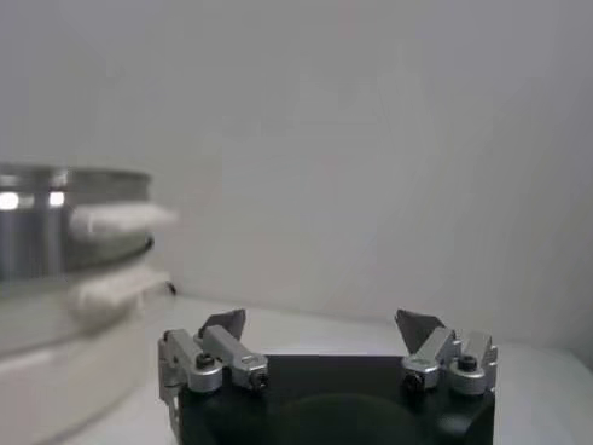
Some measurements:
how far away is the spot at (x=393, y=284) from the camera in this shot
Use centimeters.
62.7 centimetres
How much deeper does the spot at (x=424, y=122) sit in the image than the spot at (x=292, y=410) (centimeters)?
45.1 centimetres
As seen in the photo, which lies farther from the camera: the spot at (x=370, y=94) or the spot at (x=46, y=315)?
the spot at (x=370, y=94)
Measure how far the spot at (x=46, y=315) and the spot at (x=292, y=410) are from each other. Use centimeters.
26.1 centimetres
